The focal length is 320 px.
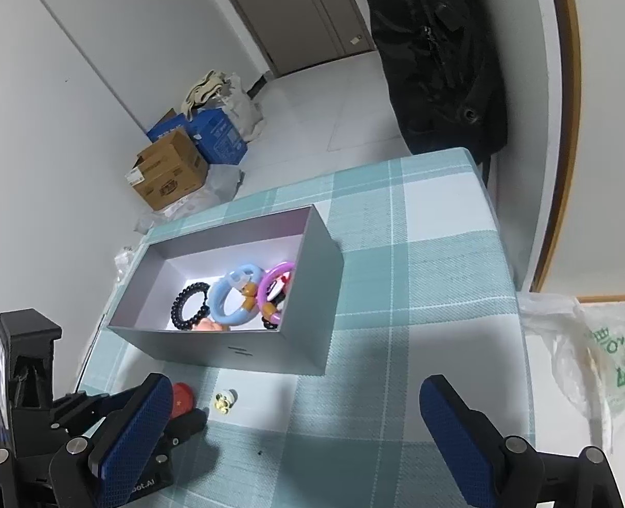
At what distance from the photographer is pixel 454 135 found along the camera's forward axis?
37.7 centimetres

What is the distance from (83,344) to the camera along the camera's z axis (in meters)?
0.901

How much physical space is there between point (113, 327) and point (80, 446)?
7.75 inches

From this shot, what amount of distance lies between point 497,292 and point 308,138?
1301 mm

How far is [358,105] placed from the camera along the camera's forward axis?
141.1cm

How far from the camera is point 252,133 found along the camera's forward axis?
1597 millimetres

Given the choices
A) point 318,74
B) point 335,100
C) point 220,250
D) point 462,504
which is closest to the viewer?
point 462,504

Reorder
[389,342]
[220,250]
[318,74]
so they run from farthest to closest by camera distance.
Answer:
1. [318,74]
2. [220,250]
3. [389,342]

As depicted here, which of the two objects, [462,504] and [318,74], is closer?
[462,504]

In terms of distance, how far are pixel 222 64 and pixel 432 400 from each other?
2.288 metres

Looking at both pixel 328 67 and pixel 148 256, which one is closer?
pixel 148 256

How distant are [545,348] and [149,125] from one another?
165.2 centimetres

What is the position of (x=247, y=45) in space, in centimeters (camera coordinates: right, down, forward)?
(-48.5, -166.6, 207.5)

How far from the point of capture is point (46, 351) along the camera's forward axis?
0.347ft

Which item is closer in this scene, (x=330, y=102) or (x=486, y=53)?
(x=486, y=53)

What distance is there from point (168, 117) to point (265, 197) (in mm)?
1341

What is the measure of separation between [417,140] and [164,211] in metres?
1.048

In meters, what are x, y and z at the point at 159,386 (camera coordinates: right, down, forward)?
(-0.050, 0.042, 0.088)

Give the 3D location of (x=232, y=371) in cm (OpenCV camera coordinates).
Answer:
(-6.1, 8.9, 22.5)

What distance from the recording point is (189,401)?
212mm

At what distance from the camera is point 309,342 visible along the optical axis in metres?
0.183

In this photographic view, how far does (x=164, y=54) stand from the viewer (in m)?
1.343

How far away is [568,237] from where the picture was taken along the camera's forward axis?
30.8cm
